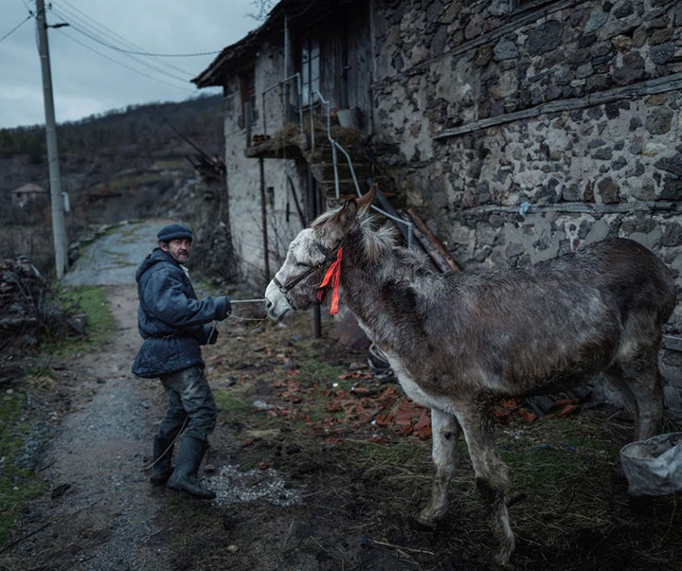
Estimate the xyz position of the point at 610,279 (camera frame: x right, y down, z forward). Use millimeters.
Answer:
(1797, -38, 3406)

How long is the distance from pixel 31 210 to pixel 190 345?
3017 centimetres

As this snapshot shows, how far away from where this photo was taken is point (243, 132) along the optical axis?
1464 centimetres

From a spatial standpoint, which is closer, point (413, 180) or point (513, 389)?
point (513, 389)

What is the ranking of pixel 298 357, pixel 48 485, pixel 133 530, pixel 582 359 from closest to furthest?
1. pixel 582 359
2. pixel 133 530
3. pixel 48 485
4. pixel 298 357

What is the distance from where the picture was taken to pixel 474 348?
3223mm

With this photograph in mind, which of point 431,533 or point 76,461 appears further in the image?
point 76,461

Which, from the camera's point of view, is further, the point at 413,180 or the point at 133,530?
the point at 413,180

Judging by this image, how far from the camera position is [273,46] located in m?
12.4

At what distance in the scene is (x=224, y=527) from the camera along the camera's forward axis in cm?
377

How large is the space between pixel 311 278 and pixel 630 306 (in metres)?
2.17

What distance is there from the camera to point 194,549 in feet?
11.6

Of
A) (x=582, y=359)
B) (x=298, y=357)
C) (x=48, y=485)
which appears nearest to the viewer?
(x=582, y=359)

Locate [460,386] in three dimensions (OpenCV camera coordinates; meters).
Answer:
(0.75, 0.64, 3.21)

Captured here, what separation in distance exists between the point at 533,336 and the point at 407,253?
99cm

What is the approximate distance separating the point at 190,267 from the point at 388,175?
10407 millimetres

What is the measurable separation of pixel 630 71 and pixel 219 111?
2077 inches

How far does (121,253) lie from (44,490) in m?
16.9

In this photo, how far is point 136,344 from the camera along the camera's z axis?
9406 millimetres

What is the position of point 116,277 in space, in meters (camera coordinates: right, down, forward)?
(-7.12, -0.24, 16.23)

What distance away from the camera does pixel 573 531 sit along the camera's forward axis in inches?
141

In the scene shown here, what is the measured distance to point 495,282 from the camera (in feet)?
11.2

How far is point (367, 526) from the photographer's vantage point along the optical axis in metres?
3.76
